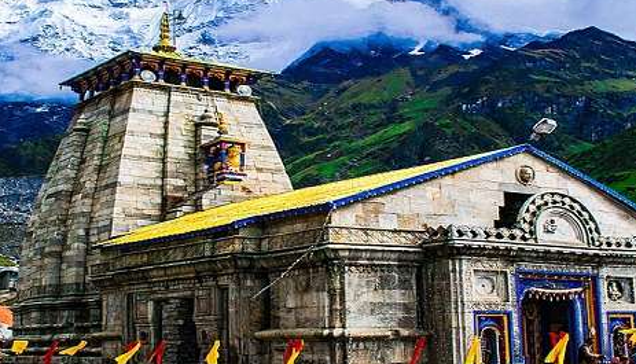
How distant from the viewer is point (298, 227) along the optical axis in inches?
1007

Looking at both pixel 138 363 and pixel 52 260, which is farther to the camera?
pixel 52 260

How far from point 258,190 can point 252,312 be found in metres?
12.3

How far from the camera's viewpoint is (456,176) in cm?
2638

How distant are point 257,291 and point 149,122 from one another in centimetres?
1333

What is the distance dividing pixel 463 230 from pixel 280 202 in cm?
693

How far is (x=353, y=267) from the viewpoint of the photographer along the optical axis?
79.7 feet

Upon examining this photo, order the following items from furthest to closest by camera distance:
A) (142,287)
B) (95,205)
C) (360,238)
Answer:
(95,205) → (142,287) → (360,238)

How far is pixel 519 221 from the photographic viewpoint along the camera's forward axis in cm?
2597

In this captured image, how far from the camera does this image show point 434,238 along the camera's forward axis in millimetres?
25017

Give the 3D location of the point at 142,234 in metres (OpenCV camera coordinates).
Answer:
(-6.04, 1.79, 32.90)

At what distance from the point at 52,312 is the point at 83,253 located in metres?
2.59

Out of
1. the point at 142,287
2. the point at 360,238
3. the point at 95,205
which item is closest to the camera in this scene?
the point at 360,238

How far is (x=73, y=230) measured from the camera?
36.5 m

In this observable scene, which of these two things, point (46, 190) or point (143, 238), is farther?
point (46, 190)

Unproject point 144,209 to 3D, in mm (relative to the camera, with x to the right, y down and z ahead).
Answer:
(-6502, 1033, 36004)

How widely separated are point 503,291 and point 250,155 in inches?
643

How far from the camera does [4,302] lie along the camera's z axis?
7521cm

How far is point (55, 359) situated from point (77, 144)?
8783 millimetres

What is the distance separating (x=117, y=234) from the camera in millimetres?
34846

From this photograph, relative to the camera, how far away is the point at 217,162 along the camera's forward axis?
36595 mm

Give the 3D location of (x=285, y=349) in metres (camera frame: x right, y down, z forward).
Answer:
(-0.88, 4.49, 25.61)

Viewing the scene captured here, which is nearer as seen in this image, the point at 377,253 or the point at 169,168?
the point at 377,253
